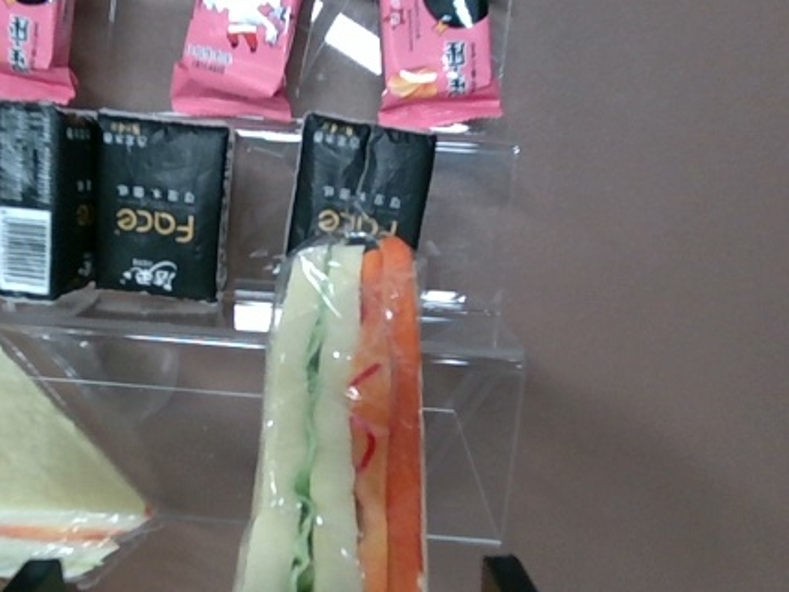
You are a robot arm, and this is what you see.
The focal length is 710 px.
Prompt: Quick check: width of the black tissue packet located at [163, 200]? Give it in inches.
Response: About 2.0 inches

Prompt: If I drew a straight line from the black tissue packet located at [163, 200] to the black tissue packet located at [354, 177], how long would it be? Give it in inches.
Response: About 3.1 inches

